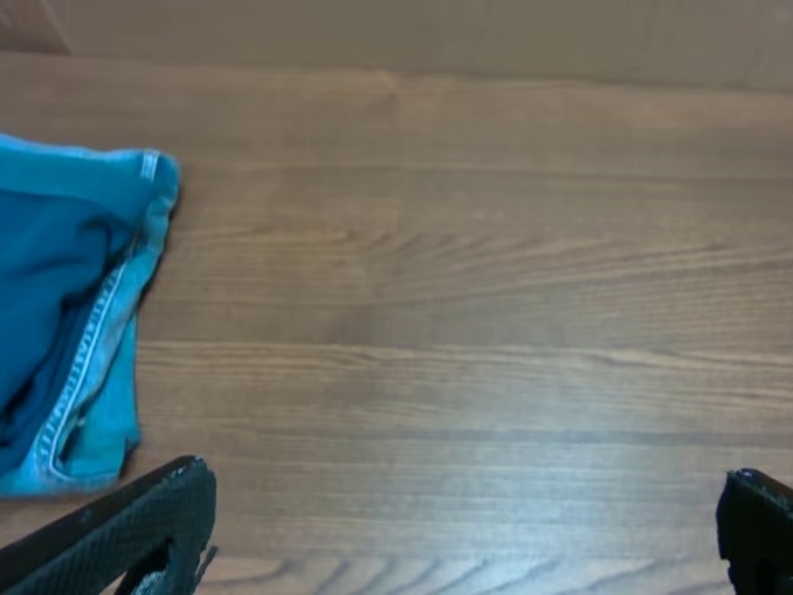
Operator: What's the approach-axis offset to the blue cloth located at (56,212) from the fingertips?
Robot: 11.7 inches
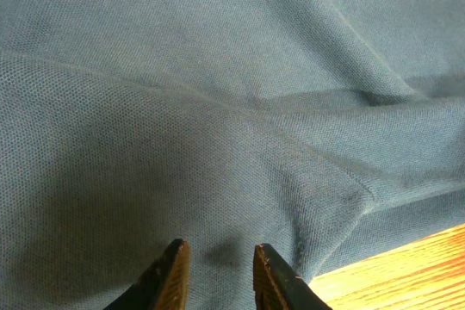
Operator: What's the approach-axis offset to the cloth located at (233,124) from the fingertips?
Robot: 1.9 inches
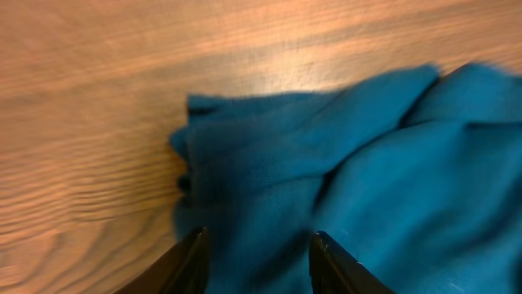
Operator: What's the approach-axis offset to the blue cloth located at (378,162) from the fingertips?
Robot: 2.3 inches
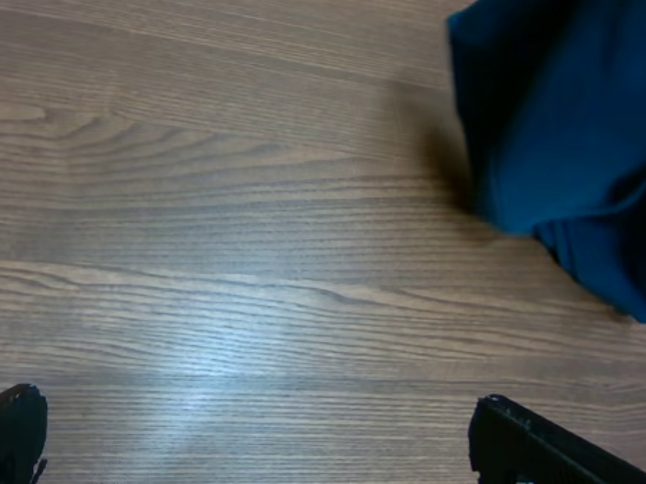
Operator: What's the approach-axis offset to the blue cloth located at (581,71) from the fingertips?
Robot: 9.7 inches
